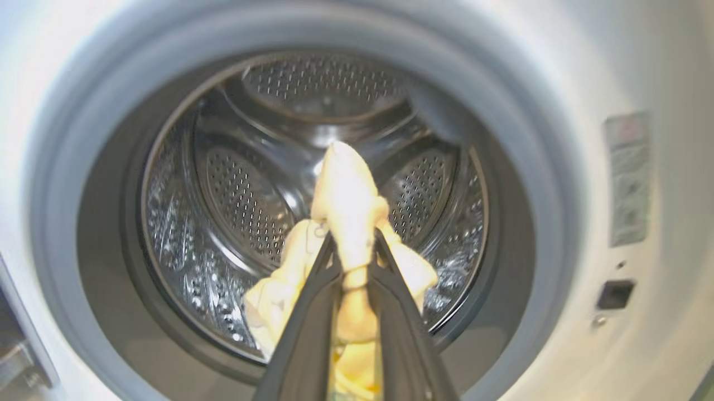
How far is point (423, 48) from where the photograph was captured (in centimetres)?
11.8

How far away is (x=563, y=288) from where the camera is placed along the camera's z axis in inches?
6.33

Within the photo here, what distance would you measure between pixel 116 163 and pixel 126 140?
0.054 ft

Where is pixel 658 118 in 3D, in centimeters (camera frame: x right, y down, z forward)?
(15.2, -3.8, 12.9)

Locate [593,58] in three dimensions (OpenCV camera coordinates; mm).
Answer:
(109, -62, 120)

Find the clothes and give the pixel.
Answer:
[345, 189]

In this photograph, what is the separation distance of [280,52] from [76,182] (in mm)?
128

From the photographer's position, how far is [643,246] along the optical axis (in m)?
0.154

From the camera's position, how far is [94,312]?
0.164m

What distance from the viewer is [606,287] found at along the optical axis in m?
0.163

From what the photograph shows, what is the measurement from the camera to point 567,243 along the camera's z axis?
0.151m

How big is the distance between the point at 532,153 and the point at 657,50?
0.071m

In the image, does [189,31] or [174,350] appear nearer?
[189,31]

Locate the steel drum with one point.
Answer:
(234, 183)

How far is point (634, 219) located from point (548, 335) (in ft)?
0.291

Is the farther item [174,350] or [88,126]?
[174,350]

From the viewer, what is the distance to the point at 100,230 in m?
0.163

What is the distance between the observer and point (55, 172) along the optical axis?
0.435ft

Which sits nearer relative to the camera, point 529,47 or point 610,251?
point 529,47
